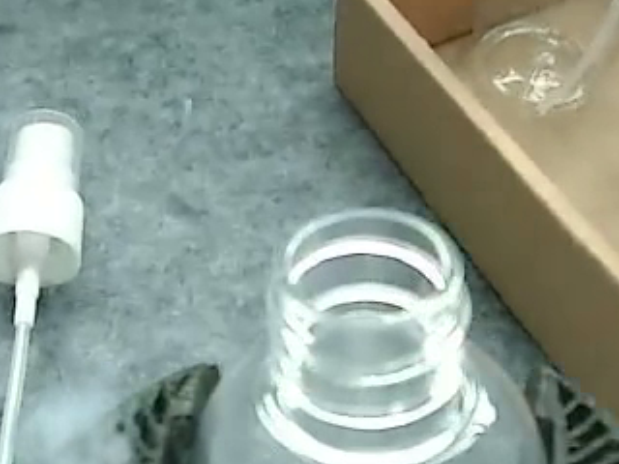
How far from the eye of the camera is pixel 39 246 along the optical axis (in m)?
0.196

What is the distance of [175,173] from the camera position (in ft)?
0.759

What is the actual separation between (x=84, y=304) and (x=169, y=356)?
2.5 cm

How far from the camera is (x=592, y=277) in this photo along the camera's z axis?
17.5 centimetres

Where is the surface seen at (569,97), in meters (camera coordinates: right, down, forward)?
(0.076, -0.039, 0.254)

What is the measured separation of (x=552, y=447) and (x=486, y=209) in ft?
0.328

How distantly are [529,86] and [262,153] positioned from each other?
0.082 m

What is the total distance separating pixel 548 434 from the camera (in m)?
0.108

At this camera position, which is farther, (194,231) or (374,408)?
(194,231)

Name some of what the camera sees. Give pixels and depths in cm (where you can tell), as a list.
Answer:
- uncapped clear bottle (372, 416)
- box (540, 281): 19.2 cm

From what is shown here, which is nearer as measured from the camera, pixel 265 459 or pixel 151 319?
pixel 265 459

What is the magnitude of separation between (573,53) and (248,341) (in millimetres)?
137

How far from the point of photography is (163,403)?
0.112 m

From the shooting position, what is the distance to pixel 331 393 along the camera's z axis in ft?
0.326

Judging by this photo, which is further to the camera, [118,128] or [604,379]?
[118,128]

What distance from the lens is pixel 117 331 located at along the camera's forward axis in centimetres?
20.3

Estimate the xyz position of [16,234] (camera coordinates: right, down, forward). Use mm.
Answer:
(-65, 1, 193)

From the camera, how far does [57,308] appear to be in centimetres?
20.5
